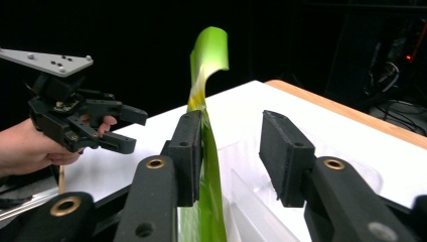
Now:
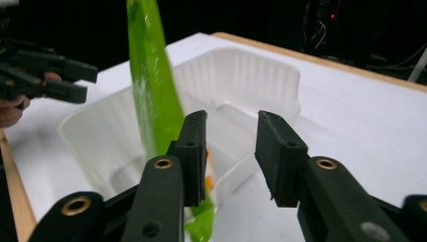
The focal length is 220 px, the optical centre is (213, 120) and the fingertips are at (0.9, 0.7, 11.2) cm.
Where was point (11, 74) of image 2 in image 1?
[78, 126]
